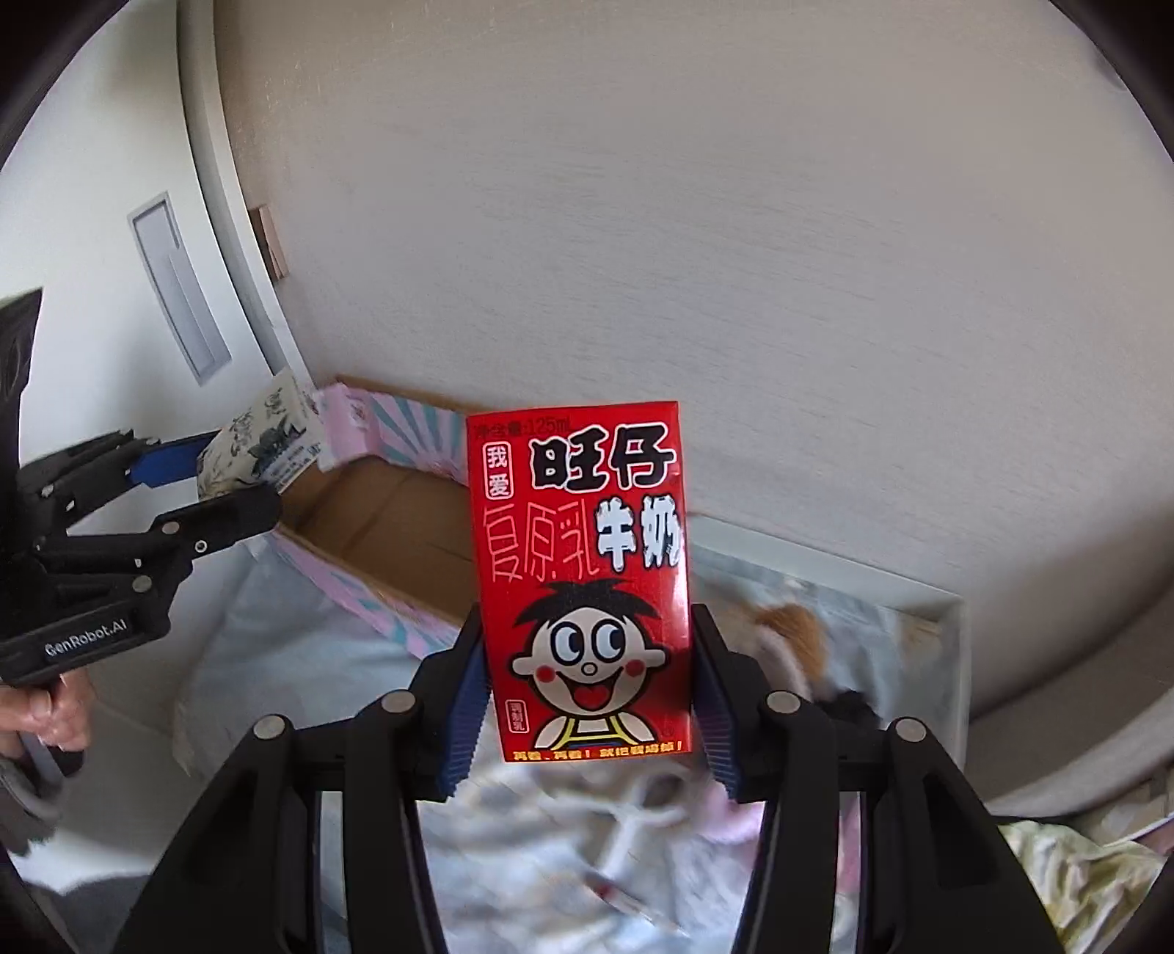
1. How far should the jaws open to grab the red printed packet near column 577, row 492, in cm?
I'd say 4.7 centimeters.
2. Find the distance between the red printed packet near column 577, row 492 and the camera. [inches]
I'd estimate 3.9 inches.
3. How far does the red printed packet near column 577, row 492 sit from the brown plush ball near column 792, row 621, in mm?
About 241 millimeters, straight-line.
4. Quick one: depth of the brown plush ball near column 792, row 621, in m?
Depth: 0.277 meters.
